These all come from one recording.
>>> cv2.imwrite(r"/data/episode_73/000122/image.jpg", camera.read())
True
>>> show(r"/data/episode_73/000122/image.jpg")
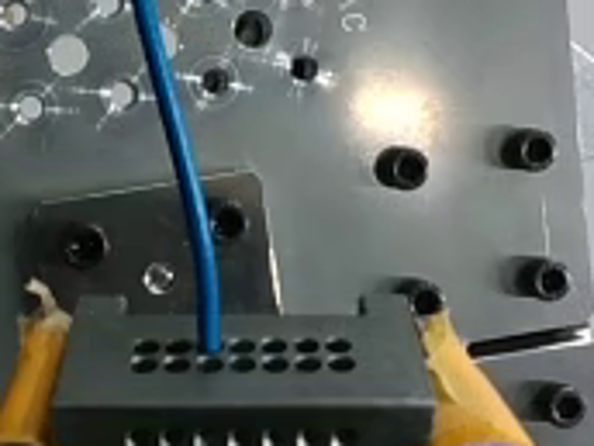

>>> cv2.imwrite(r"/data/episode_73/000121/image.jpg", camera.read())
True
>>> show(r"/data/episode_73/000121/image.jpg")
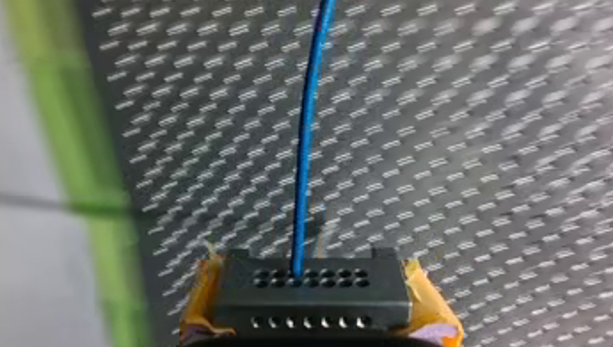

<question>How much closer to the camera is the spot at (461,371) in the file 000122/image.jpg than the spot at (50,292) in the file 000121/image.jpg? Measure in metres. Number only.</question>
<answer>0.352</answer>
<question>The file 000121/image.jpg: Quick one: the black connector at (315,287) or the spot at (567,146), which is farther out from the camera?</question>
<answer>spot at (567,146)</answer>
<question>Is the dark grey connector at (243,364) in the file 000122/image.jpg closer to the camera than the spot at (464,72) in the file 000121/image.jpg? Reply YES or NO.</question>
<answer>YES.</answer>
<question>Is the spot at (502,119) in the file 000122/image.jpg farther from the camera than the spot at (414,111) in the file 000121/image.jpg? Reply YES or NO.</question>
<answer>NO.</answer>
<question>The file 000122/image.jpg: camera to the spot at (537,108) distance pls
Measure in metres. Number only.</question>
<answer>0.240</answer>
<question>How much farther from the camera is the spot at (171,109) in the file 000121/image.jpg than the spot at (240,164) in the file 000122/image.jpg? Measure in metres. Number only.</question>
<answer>0.133</answer>
